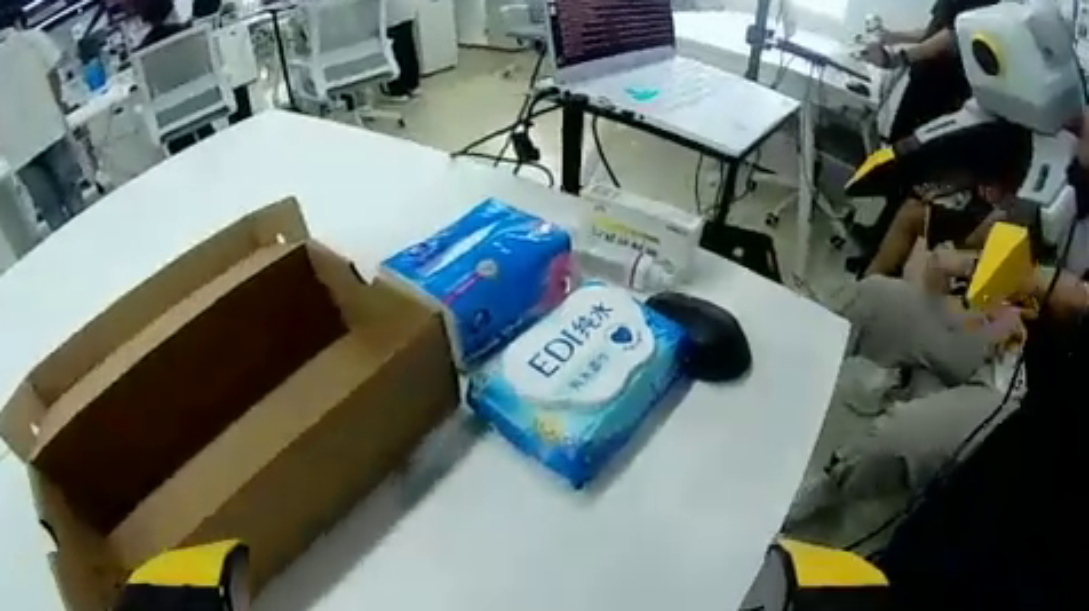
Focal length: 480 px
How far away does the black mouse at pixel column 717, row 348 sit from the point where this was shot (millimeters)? ~343 millimeters
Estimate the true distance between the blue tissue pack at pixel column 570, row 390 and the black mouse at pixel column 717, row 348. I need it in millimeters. ~139 millimeters
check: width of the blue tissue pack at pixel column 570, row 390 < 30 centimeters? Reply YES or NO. YES
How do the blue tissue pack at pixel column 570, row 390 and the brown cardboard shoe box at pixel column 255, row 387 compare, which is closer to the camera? The blue tissue pack
